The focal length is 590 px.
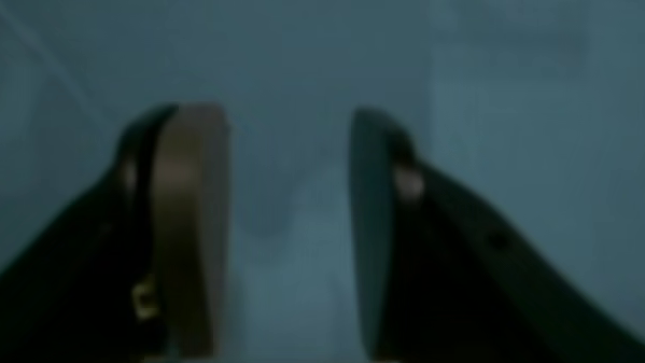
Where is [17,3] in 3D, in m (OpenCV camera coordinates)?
(-0.084, -0.049, 0.156)

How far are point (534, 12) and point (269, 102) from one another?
73 millimetres

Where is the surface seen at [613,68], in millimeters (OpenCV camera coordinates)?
(76, -30, 160)

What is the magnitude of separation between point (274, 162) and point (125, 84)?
46 millimetres

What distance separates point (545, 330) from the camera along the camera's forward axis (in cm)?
6.5

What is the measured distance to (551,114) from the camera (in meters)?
0.161

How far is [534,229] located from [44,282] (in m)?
0.129

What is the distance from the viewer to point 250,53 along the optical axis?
6.21 inches

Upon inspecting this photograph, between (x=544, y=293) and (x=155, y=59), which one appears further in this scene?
(x=155, y=59)

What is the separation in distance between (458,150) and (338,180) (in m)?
0.033

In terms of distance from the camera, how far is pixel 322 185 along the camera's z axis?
0.527 ft

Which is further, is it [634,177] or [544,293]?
[634,177]

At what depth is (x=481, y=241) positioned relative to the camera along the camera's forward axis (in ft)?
0.257

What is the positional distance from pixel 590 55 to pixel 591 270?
5.7cm

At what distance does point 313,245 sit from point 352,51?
53mm

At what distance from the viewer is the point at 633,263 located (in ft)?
0.538

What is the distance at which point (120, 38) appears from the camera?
0.157 metres

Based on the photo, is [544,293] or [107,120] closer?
[544,293]

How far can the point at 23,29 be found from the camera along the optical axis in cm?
15.7

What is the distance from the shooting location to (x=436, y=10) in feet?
0.519

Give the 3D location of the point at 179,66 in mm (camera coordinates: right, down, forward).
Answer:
(-39, -31, 157)
